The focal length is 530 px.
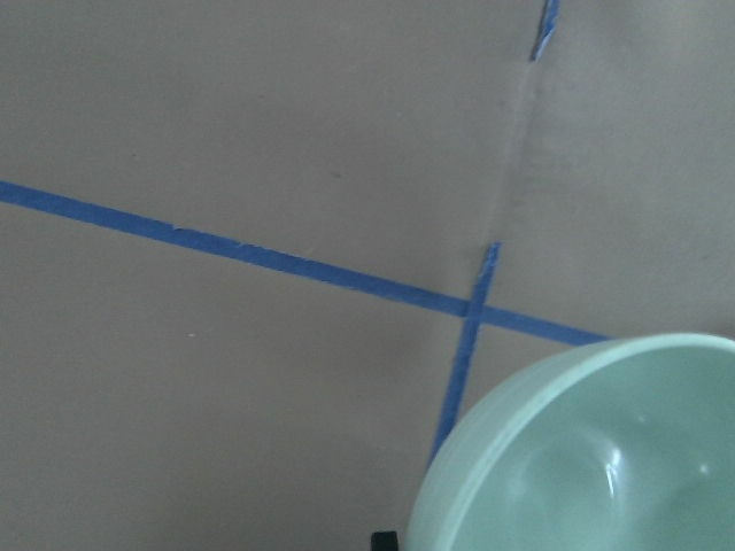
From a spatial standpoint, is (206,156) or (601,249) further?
(601,249)

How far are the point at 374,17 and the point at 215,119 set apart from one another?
0.105 metres

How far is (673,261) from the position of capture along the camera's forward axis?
0.321 meters

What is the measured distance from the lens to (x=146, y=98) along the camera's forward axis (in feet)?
0.909

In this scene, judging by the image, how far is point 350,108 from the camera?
0.961ft

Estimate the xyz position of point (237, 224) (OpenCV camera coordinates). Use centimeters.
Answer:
(-6.9, -2.9, 28.2)

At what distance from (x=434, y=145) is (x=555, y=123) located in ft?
0.244

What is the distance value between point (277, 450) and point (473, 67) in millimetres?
239

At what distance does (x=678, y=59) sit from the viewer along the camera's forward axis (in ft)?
1.067

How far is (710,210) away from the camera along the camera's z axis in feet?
1.069

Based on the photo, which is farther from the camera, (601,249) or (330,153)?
(601,249)

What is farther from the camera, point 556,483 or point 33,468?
point 33,468

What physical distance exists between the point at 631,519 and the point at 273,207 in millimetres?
214

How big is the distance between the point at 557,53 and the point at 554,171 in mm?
70

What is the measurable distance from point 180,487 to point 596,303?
0.251 metres

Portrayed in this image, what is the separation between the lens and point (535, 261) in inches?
12.10

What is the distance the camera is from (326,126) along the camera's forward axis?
0.954 ft

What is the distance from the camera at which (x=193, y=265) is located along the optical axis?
27.8cm

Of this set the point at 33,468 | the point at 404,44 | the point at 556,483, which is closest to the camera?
the point at 556,483

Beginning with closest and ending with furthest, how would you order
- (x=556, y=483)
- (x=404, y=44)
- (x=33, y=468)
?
(x=556, y=483) < (x=33, y=468) < (x=404, y=44)

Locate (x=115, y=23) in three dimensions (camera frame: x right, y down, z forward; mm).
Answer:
(-131, -132, 276)

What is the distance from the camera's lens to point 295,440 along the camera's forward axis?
11.19 inches

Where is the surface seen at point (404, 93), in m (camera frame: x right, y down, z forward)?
(0.020, -0.103, 0.298)
